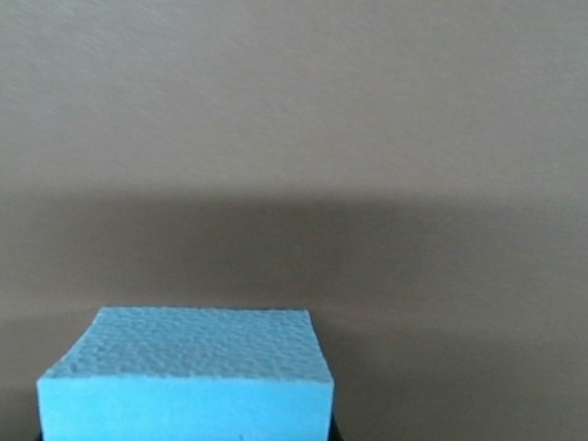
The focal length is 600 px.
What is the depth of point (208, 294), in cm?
16.8
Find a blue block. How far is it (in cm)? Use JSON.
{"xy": [184, 417], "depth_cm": 12.0}
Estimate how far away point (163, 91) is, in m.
0.159
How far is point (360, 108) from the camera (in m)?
0.163
